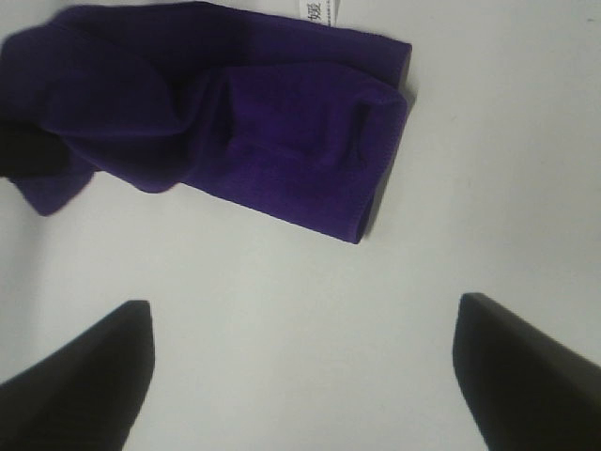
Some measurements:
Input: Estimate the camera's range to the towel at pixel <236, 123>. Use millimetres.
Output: It's about 319 mm away.
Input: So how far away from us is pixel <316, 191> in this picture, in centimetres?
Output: Approximately 30.4 cm.
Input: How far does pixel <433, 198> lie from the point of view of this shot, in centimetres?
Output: Maybe 28.8 cm.
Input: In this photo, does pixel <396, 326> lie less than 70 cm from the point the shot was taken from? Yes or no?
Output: Yes
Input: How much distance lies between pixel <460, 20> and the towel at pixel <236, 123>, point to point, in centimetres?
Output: Around 15.3 cm, point to point.
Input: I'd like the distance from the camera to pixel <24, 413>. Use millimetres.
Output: Its depth is about 70 mm.
